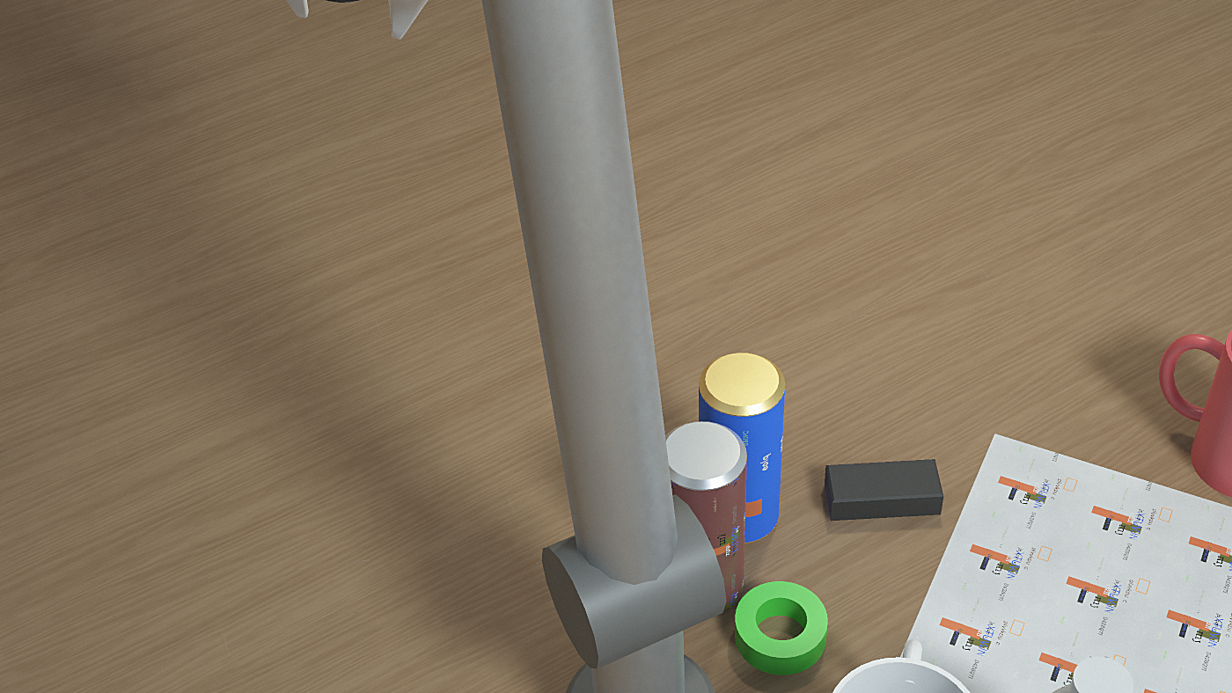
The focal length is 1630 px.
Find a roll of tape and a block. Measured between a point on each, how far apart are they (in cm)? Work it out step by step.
Roll of tape: at (774, 650), depth ~ 100.0 cm
Block: at (883, 490), depth ~ 108.0 cm
Difference in the image plane ~ 12.1 cm
Depth difference = 108.0 - 100.0 = 8.0 cm
Straight-line distance = sqrt(difference in the image plane**2 + depth difference**2) = sqrt(12.1**2 + 8.0**2) = 14.5 cm
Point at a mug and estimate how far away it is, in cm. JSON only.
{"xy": [1210, 419], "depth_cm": 107.5}
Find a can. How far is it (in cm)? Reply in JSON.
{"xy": [758, 422], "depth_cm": 99.3}
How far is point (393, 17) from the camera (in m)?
0.999
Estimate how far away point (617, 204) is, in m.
0.708
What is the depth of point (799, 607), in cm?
102.5
